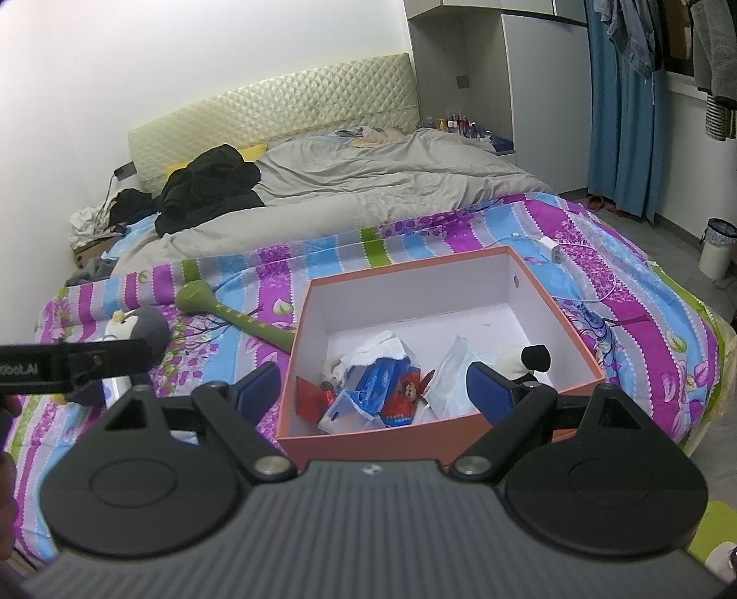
> At what distance from the camera does the spot at pixel <269, 114> appear in mm? Reply in plain English.
From the viewpoint of this photo, the spot at pixel <269, 114> is 1766 mm away.
> Okay, the spot at pixel <437, 415> versus the spot at pixel <447, 144>: which one's closer to the camera? Reply in plain English.
Checking the spot at pixel <437, 415> against the spot at pixel <447, 144>, the one with less depth is the spot at pixel <437, 415>.
> If you stretched a string from the spot at pixel <589, 348> straight to the spot at pixel <610, 219>, how long would it be in mm? Reply in plain English.
Measured point to point, the spot at pixel <589, 348> and the spot at pixel <610, 219> are 1970 mm apart.
> Is distance camera to the spot at pixel <589, 348> smaller than 200 mm? (Y/N)
N.
